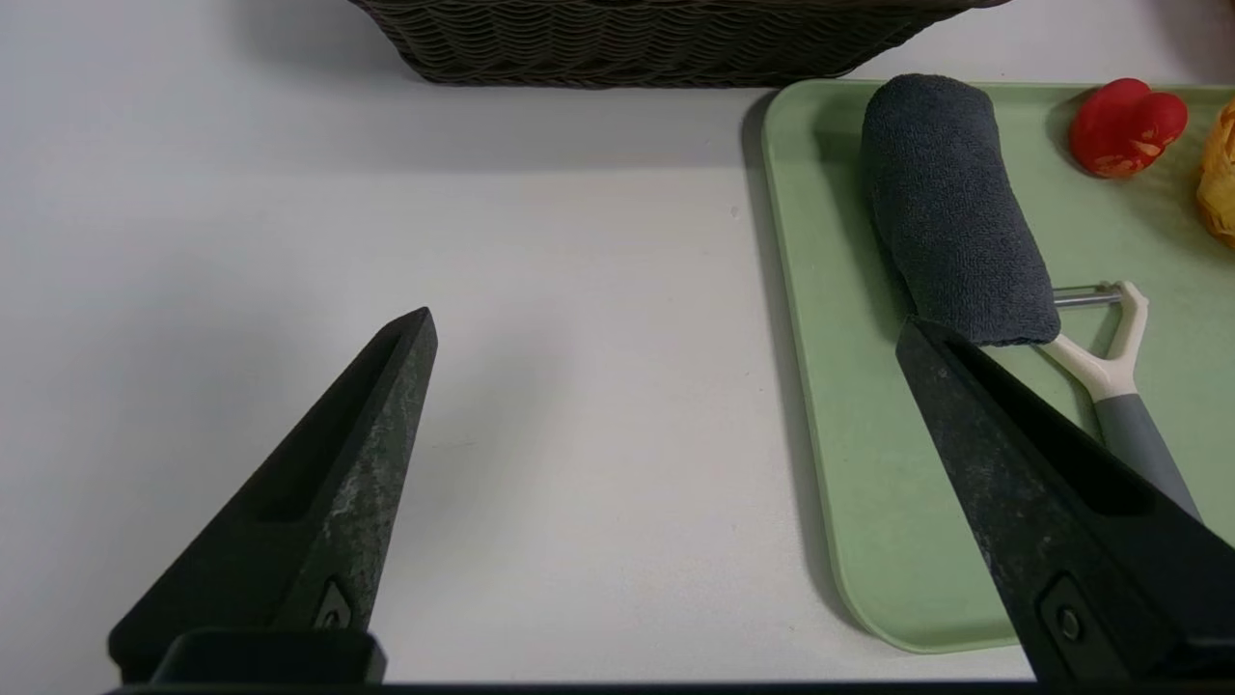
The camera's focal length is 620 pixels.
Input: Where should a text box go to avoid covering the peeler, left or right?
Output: left
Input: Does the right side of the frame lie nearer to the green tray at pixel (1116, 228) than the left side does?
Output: yes
